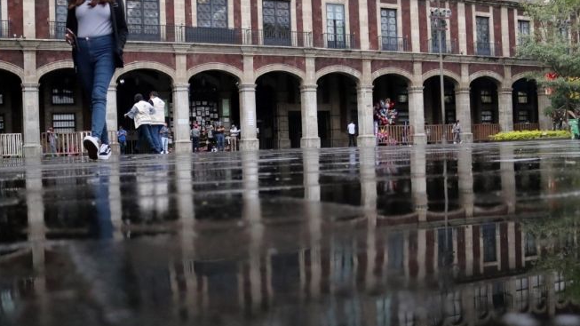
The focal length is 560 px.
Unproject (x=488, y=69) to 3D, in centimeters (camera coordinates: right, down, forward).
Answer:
(1101, -519, 3130)

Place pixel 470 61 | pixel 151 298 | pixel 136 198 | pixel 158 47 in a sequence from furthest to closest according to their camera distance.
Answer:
1. pixel 470 61
2. pixel 158 47
3. pixel 136 198
4. pixel 151 298

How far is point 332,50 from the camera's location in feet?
89.3

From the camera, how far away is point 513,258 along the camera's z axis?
3.76 feet

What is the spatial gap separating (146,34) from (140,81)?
302 centimetres

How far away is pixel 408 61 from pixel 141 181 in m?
27.1

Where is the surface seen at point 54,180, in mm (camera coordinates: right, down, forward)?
(-1716, 130, 4037)

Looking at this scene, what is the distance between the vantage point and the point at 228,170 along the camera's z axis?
198 inches

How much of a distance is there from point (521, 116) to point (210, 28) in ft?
71.2

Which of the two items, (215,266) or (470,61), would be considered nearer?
(215,266)

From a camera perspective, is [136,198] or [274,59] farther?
[274,59]

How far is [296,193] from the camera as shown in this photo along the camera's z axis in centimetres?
263

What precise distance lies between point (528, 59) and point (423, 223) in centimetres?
3363

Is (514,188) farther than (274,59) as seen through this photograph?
No

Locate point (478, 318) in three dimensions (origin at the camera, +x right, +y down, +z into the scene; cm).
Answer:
(28, 23, 85)

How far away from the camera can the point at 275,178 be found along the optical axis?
3773mm

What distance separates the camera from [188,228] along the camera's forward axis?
1562 mm

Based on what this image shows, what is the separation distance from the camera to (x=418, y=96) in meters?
29.6

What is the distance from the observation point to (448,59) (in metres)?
30.1

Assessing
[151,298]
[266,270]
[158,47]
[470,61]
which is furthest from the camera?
[470,61]

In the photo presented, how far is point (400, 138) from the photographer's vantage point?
29805 mm

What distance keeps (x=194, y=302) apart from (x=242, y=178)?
3065 millimetres

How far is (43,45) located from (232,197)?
22556mm
